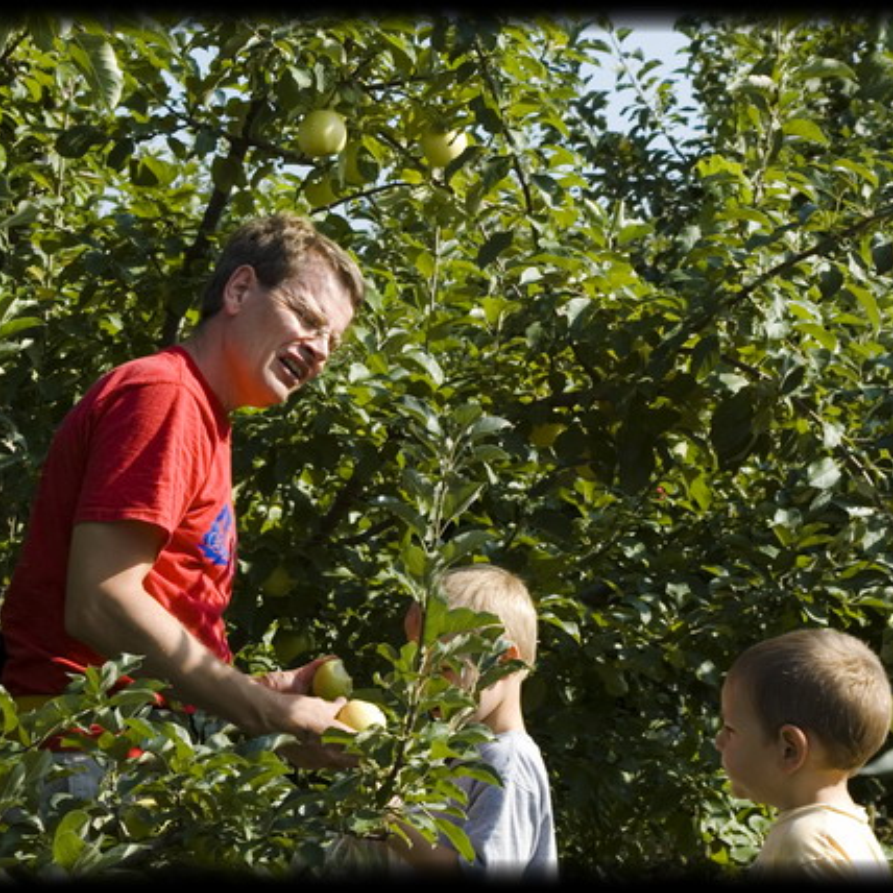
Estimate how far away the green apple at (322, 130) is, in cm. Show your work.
Edges: (297, 133), (347, 133)
True size ~ 11.0 cm
Size in the image = 347 - 297 = 50 px
Focal length ~ 1500 px
Distance from the camera = focal length * true size / size in the image = 1500 * 11.0 / 50 = 330.0 cm
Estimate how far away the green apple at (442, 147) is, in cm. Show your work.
Edges: (421, 146), (468, 146)
True size ~ 10.7 cm
Size in the image = 468 - 421 = 47 px
Distance from the camera = focal length * true size / size in the image = 1500 * 10.7 / 47 = 341.5 cm
